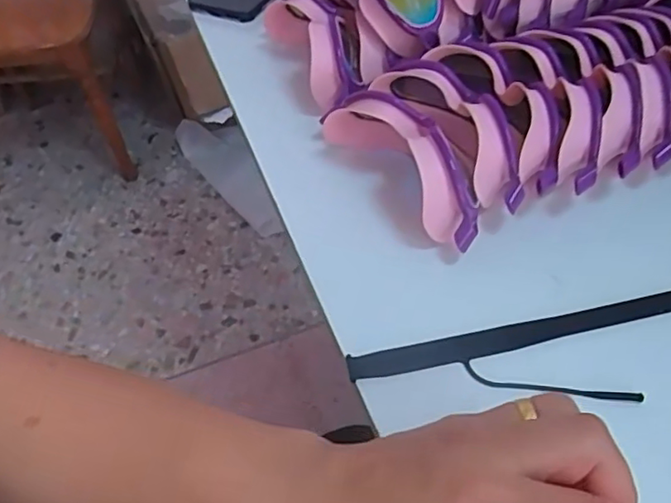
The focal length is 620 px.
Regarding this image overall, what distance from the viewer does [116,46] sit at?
149.8 cm

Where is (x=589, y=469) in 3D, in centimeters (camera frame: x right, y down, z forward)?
(9.3, 8.0, 22.7)

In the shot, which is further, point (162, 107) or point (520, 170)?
point (162, 107)

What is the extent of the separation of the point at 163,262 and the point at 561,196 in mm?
1083

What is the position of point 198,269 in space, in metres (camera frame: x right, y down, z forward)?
(-0.293, 0.038, 1.338)

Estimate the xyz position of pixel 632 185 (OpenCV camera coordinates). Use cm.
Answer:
(19.9, -4.4, 41.5)

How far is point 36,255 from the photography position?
140.0 centimetres

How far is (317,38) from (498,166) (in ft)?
0.616

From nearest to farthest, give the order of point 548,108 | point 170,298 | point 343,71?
point 548,108
point 343,71
point 170,298

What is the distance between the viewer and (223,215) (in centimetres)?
142.3

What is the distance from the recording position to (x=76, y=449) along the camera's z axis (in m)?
0.290

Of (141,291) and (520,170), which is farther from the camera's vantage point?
(141,291)

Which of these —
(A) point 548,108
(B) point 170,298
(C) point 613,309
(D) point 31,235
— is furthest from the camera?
(D) point 31,235

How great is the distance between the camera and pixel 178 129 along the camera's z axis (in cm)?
157.1

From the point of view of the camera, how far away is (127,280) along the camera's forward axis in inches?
53.35

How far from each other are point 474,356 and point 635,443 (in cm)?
9.2

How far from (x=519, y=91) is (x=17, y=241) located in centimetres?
133.4

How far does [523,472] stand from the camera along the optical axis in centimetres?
22.7

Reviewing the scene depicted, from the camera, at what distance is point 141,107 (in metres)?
1.609

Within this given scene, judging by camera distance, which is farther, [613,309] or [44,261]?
[44,261]

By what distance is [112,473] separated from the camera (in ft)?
0.939

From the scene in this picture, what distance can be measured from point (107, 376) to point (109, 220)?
1225mm

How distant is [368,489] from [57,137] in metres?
1.647
